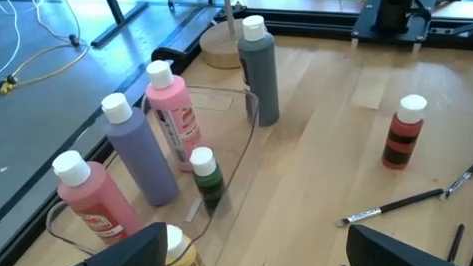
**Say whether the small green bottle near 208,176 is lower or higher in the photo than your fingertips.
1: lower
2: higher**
2

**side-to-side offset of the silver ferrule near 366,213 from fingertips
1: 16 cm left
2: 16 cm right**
2

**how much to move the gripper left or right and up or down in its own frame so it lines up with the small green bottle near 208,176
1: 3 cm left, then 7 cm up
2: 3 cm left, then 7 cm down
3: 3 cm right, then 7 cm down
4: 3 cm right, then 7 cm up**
2

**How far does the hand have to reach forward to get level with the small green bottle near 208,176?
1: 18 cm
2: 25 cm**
2

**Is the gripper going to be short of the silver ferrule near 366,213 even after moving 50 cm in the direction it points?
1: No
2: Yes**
1

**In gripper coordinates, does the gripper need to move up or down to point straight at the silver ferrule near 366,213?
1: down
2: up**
1

